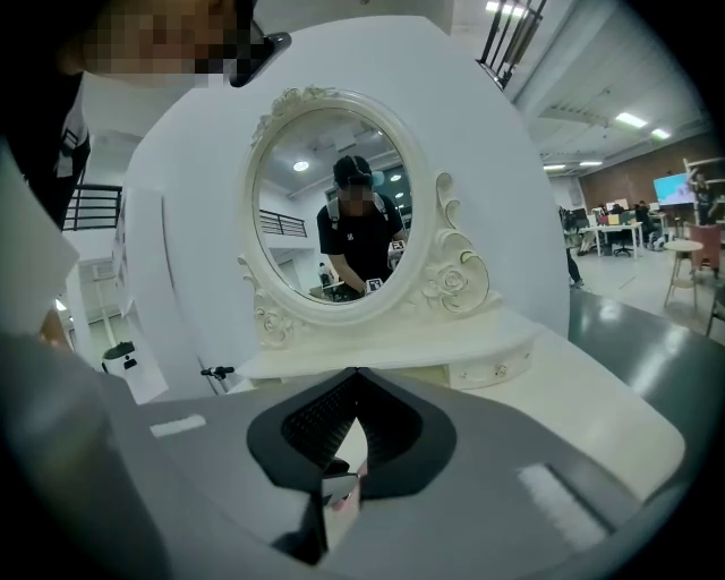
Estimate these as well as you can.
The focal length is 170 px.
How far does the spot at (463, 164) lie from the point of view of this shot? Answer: 31.2 cm.
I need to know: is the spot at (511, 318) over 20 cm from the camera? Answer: Yes.
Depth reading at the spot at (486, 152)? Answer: 29.9 cm.
